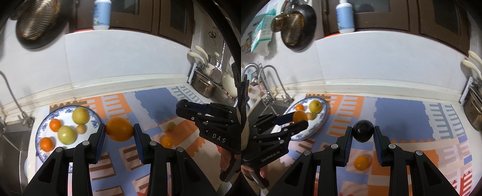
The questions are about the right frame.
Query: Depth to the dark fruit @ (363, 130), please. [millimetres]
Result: 108 mm.
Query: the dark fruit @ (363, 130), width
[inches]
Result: 1.1 in.
